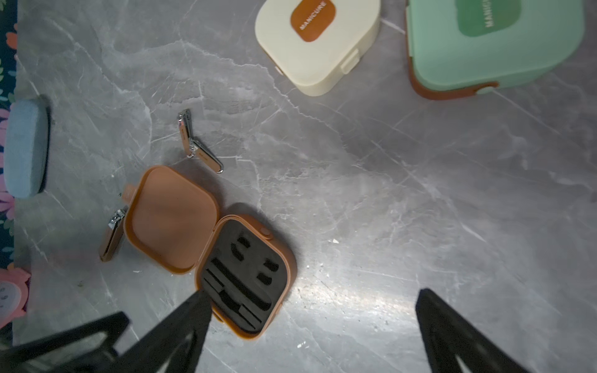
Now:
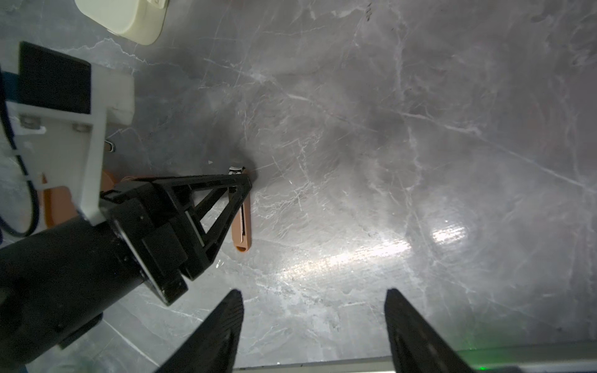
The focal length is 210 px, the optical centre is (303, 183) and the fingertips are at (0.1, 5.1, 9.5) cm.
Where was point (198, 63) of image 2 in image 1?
[362, 141]
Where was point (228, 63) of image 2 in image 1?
[400, 159]
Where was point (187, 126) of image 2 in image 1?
[321, 193]
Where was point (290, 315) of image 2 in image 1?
out of view
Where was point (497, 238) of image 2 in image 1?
out of view
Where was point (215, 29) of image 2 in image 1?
[398, 120]
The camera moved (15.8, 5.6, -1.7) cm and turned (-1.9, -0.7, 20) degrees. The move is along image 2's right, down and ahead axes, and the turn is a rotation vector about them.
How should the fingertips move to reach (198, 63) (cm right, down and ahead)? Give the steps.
Same point in image 1: (362, 141)
Lens distortion: small
Without the rotation = (362, 141) rotated by (1.9, 0.7, -20) degrees = (346, 115)
Parallax in x = 346 - 198 = 148 px
Pixels from centre = 346 - 303 = 43 px
Depth = (focal length * move right - pixels from centre * move ahead) / parallax = (210 * 15.8 - 43 * (-1.7)) / 148 = (3318 - (-73.1)) / 148 = 3391.1 / 148 = 22.9 cm
Right of the camera ~ -11.5 cm
Down from the camera ~ -12.2 cm
From the fingertips = (right, down, depth) - fingertips = (-11.5, -12.2, 22.9) - (0.1, 5.1, 9.5) = (-11.6, -17.3, 13.4) cm
Between the fingers? no
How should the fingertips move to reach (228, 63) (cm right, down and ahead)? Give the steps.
Same point in image 1: (400, 159)
Lens distortion: small
Without the rotation = (400, 159) rotated by (1.9, 0.7, -20) degrees = (388, 119)
Parallax in x = 388 - 228 = 160 px
Pixels from centre = 388 - 303 = 85 px
Depth = (focal length * move right - pixels from centre * move ahead) / parallax = (210 * 15.8 - 85 * (-1.7)) / 160 = (3318 - (-144.5)) / 160 = 3462.5 / 160 = 21.6 cm
Right of the camera ~ -7.8 cm
Down from the camera ~ -11.5 cm
From the fingertips = (right, down, depth) - fingertips = (-7.8, -11.5, 21.6) - (0.1, 5.1, 9.5) = (-7.9, -16.6, 12.1) cm
Between the fingers? no
